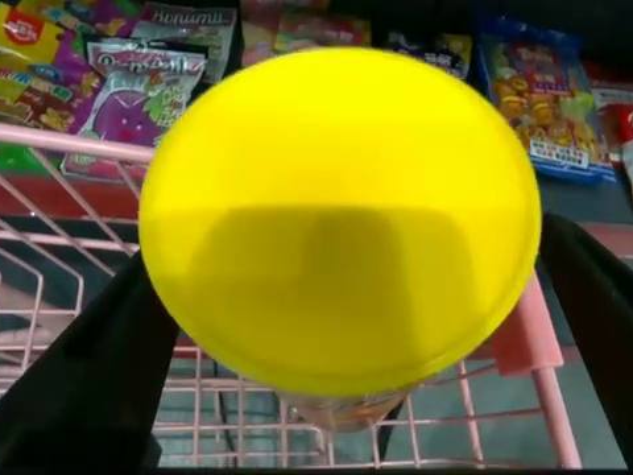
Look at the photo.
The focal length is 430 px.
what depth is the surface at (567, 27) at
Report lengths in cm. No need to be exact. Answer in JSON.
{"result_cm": 55}
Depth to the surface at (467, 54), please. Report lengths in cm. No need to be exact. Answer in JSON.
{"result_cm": 52}
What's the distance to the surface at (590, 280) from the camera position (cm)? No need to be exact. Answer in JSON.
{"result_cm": 10}
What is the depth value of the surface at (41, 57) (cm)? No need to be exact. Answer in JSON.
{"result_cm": 43}
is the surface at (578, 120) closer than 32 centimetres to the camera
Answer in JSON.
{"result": false}
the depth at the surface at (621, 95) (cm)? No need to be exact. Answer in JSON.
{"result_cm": 53}
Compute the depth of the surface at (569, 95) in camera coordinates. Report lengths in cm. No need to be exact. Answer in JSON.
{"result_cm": 50}
